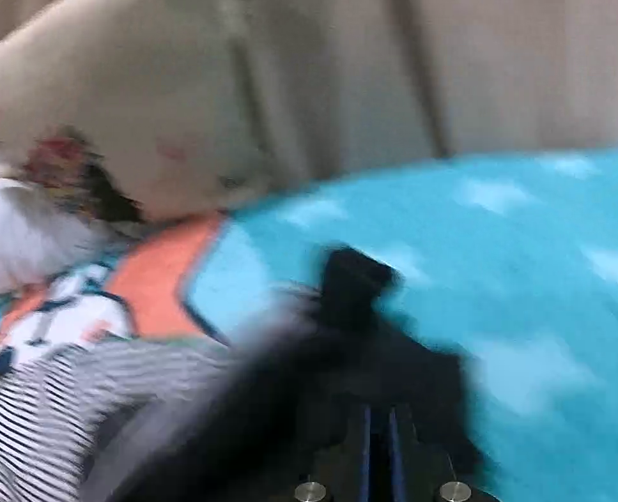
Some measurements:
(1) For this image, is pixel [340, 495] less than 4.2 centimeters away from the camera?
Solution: No
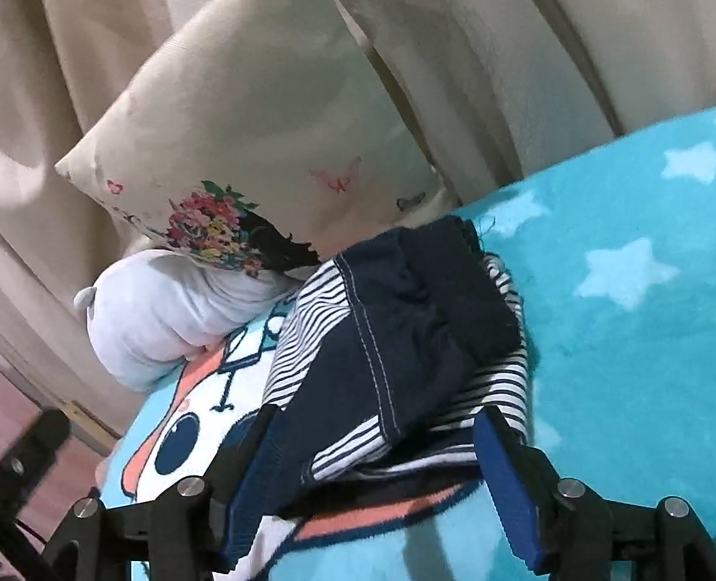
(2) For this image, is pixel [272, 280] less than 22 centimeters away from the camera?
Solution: No
